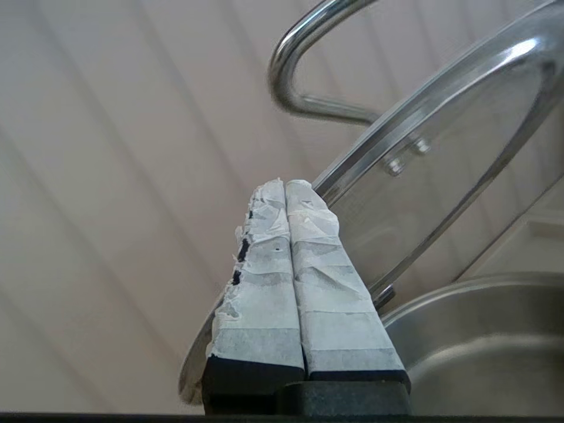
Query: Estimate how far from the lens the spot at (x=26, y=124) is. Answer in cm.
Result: Estimated at 28.0 centimetres.
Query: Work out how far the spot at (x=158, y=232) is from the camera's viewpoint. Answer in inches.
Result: Depth: 13.5 inches.
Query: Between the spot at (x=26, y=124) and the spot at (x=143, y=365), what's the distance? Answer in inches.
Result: 9.2 inches or so.
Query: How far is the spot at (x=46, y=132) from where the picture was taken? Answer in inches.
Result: Roughly 11.3 inches.
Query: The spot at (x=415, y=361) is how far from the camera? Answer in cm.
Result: The spot at (x=415, y=361) sits about 40.8 centimetres away.
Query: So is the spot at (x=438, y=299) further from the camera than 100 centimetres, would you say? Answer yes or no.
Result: No.
